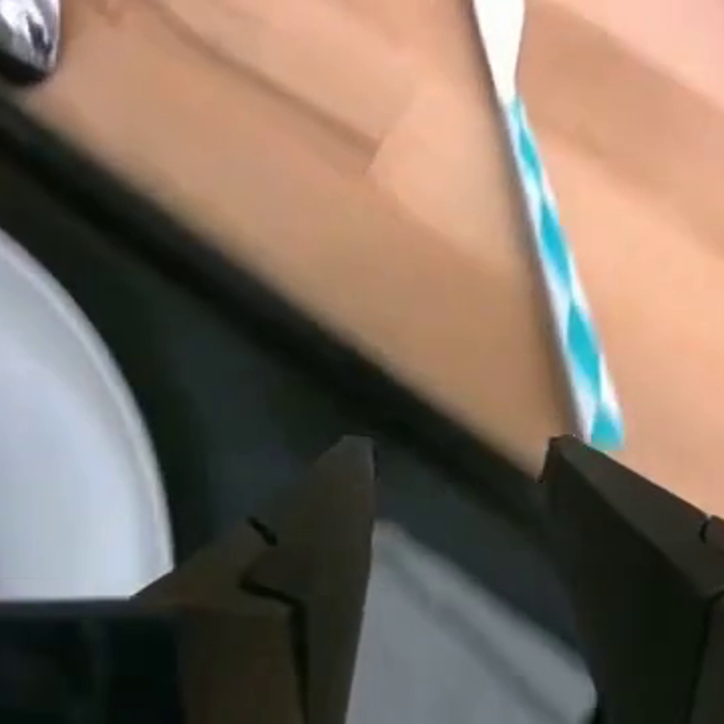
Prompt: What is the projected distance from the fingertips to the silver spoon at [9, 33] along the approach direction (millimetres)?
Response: 148 mm forward.

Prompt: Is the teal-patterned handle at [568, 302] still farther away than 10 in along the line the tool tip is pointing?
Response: no

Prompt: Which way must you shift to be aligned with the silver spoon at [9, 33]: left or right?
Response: Should be left.

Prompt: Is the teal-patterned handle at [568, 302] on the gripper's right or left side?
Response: Should be right.

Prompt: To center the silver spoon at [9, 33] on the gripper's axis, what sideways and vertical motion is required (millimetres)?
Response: It's 147 mm left and 82 mm up in the gripper's frame.

